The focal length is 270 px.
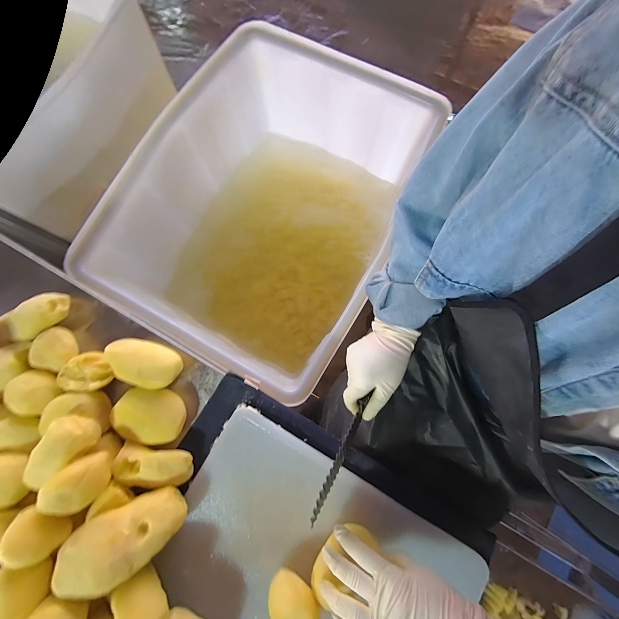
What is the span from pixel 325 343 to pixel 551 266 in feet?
1.53

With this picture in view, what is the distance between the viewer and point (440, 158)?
0.821 feet

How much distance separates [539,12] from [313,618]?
2650 millimetres

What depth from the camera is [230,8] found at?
1.64 meters

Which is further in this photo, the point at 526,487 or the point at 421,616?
the point at 526,487

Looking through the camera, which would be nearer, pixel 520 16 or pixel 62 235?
pixel 62 235

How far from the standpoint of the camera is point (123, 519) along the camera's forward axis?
0.33m

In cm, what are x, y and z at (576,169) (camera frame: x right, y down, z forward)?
(12.0, -6.3, 12.3)

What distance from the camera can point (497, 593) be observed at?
355 millimetres

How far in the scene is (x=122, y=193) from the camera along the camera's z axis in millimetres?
712

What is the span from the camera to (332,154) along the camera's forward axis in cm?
102.4

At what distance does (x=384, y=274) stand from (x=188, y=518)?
429 millimetres

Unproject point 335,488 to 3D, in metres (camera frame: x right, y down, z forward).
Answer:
(0.037, 0.252, 0.386)

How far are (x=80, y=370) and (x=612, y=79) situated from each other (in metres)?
0.56

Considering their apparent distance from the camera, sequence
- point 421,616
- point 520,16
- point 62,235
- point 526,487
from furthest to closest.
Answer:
point 520,16
point 62,235
point 526,487
point 421,616

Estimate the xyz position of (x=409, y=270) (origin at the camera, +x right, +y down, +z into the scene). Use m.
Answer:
(0.127, -0.050, 0.349)

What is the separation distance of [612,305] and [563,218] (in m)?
0.06

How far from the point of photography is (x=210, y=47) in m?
1.71

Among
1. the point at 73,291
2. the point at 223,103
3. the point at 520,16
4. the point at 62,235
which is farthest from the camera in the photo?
the point at 520,16

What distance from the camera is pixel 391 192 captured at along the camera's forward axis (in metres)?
0.98

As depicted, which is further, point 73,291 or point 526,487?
point 73,291

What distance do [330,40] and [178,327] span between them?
1.87 m

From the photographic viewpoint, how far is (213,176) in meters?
0.96
